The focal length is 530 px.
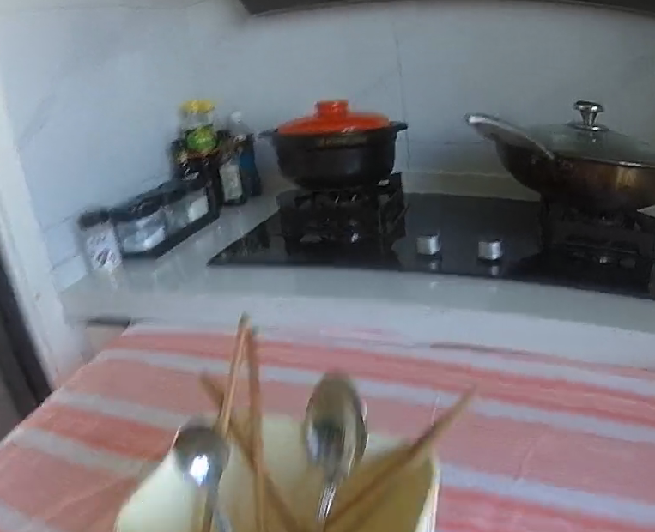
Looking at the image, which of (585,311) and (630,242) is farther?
(630,242)

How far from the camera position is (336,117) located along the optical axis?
86.5cm

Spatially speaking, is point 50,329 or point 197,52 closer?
point 50,329

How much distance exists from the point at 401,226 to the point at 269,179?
45.6 centimetres

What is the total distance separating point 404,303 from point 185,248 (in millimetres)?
448

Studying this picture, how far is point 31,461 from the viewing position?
47.5 centimetres

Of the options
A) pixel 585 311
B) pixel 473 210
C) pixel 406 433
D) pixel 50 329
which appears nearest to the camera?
pixel 406 433

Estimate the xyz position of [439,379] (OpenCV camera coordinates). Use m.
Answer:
(0.124, 0.120, 0.559)

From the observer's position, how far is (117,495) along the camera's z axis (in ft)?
1.386

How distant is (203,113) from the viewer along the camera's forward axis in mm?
1139

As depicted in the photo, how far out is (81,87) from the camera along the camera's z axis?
0.852m

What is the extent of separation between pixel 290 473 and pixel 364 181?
2.058 feet

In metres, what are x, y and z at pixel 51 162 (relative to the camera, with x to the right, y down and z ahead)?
(-0.447, -0.199, 0.794)

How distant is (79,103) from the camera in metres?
0.852

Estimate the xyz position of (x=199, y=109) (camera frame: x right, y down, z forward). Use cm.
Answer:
(-27.2, -36.3, 113.1)

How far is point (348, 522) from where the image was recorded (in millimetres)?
287

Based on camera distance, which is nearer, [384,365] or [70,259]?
[384,365]

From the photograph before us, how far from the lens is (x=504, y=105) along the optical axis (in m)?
1.031

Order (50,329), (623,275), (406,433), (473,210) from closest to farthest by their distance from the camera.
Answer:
(406,433) → (623,275) → (50,329) → (473,210)

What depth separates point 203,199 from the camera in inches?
41.72

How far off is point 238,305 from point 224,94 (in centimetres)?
69.9

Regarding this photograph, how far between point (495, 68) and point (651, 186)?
462 mm

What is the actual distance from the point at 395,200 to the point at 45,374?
68.4 cm
